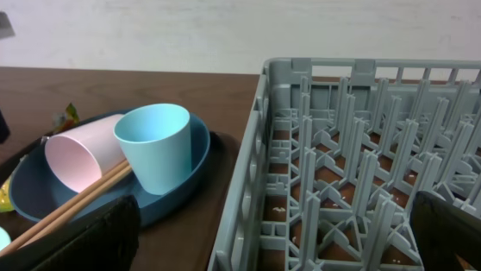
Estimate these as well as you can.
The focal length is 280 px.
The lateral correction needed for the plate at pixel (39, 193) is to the left.
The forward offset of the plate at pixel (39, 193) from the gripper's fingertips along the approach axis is 153mm.
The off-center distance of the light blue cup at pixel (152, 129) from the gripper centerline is 132mm left.
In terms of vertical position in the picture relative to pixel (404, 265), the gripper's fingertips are further up.
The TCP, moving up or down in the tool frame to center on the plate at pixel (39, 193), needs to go 122mm down.
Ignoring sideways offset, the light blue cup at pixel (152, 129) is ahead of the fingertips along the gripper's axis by 205mm.
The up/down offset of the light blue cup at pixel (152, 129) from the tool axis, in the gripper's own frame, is 74mm down.
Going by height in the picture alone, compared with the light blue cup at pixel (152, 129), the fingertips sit lower.
